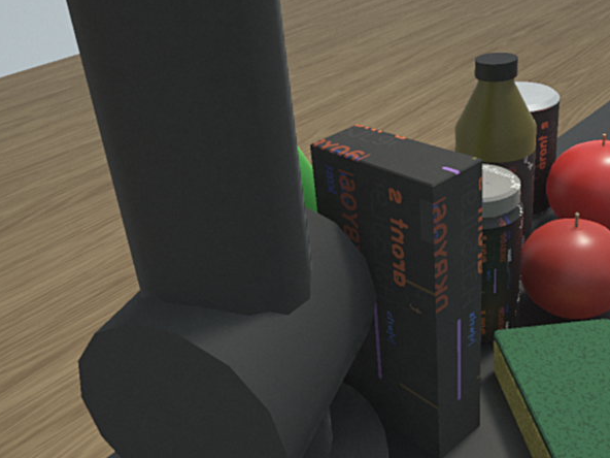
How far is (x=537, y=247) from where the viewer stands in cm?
48.7

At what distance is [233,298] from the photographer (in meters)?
0.285

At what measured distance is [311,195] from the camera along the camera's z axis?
404mm

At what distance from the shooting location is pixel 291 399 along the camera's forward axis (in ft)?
0.938

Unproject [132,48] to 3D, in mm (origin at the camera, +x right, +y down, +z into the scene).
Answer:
(-61, -63, 234)

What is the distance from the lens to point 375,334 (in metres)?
0.404

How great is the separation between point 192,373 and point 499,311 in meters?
0.261

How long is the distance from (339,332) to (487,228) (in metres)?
0.156

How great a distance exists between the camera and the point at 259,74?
253 mm

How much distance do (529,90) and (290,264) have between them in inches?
15.89

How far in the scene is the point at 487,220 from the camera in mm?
440

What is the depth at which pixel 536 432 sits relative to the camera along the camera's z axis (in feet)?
1.263

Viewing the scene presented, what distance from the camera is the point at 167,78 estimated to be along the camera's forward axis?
0.238 meters

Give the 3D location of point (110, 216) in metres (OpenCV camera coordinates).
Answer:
(-0.704, -0.046, 2.432)

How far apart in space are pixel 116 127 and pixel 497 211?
0.266 meters

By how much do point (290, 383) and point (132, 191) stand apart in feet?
0.336

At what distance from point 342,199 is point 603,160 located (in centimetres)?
28.8

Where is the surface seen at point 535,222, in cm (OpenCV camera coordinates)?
(20.8, -0.6, 62.8)
